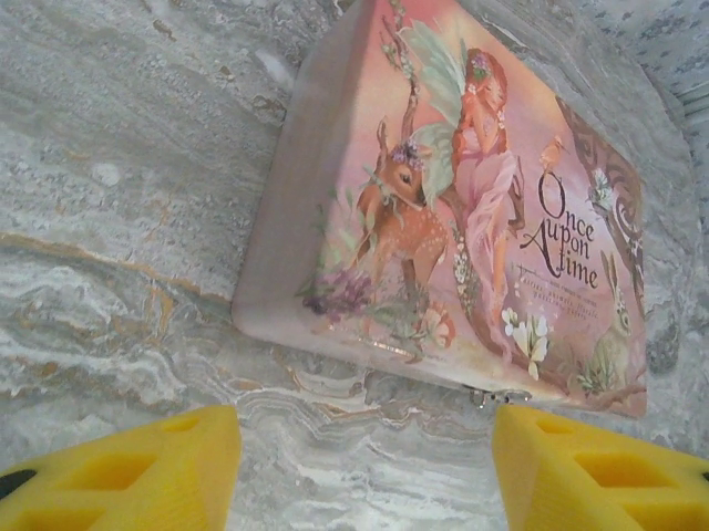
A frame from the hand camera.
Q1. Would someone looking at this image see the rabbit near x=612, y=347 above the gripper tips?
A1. yes

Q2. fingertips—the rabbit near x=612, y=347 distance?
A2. 0.217 metres

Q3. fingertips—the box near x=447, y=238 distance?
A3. 0.109 metres

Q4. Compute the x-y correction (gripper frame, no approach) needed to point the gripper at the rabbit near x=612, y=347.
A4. right 0.145 metres and down 0.081 metres

